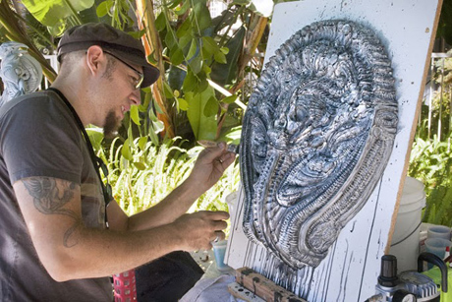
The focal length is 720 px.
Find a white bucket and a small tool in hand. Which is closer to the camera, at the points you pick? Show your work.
White bucket: at (408, 225), depth: about 177.2 cm
Small tool in hand: at (214, 144), depth: about 217.2 cm
Depths: 177.2 < 217.2
Answer: white bucket
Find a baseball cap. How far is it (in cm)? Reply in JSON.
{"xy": [108, 44], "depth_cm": 199.2}
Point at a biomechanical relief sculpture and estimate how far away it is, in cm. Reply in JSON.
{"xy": [316, 138], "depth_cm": 181.1}
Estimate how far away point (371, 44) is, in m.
1.751
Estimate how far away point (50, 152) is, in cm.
181.0
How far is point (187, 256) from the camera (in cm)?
265.9
